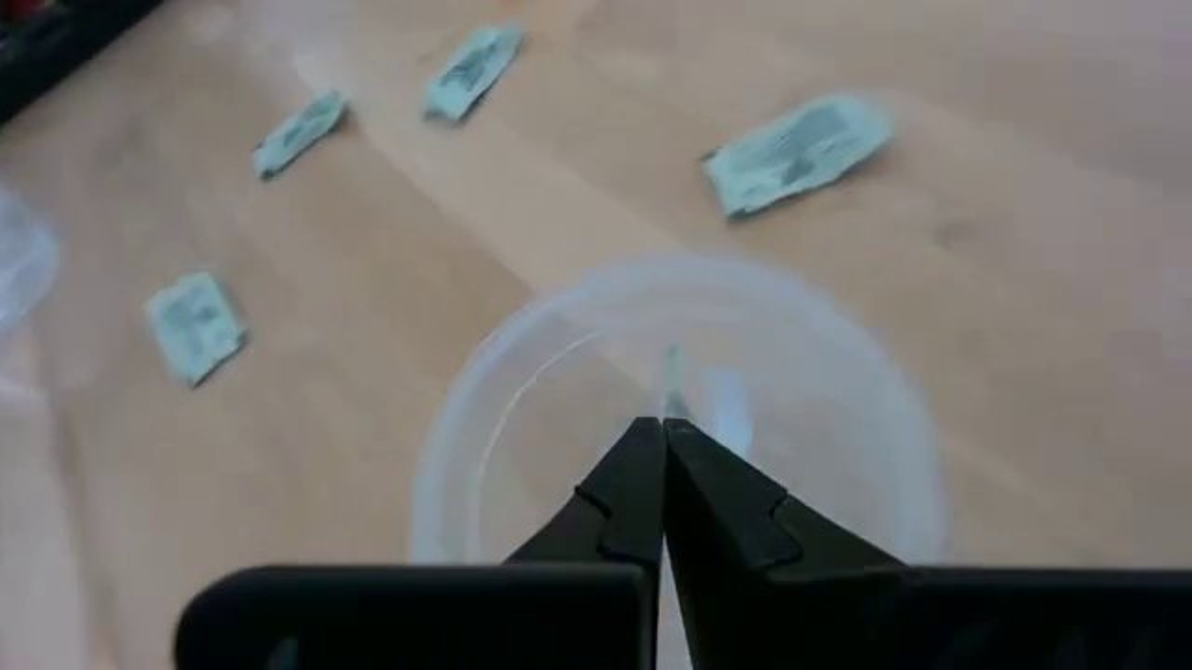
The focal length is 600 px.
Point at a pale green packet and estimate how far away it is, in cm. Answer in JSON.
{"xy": [788, 157], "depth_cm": 20.7}
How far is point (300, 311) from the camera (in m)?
0.251
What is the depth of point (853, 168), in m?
0.199
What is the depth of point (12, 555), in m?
0.236
